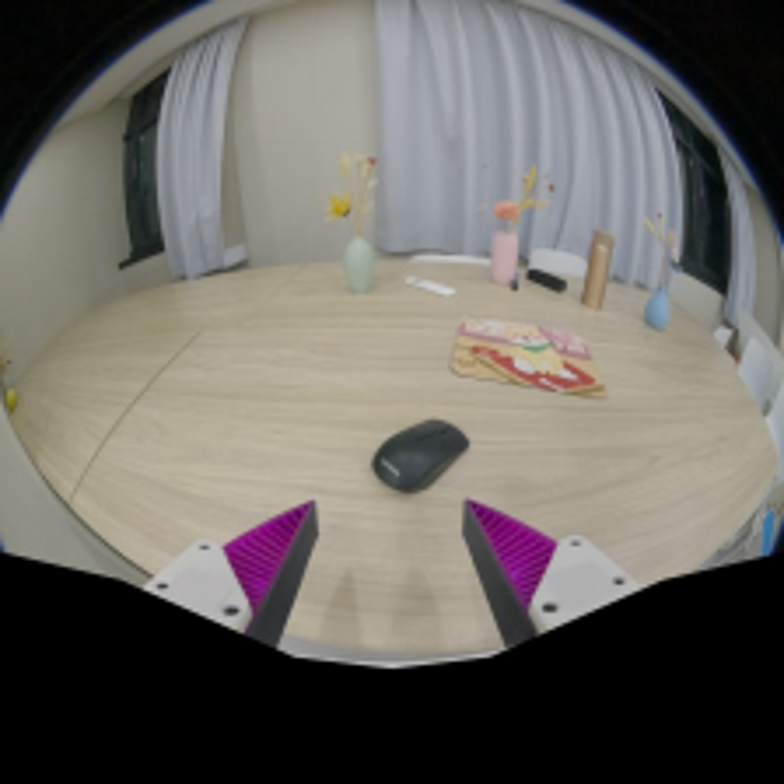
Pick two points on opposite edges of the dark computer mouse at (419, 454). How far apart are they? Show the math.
Physical size ≈ 5.5 cm
Endpoints: (399, 434), (439, 474)
Size in pixels = √((439 − 399)² + (474 − 434)²) = 57 px
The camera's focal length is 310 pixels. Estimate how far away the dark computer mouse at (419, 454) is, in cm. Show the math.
Depth = focal length × physical size ÷ size in pixels = 310 × 5.5 ÷ 57 = 29.9 cm
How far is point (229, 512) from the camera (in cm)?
25.8
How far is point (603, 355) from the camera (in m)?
0.485
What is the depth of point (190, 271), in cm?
113.6
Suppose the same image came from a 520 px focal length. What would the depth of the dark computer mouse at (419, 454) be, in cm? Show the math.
Depth = focal length × physical size ÷ size in pixels = 520 × 5.5 ÷ 57 = 50.2 cm
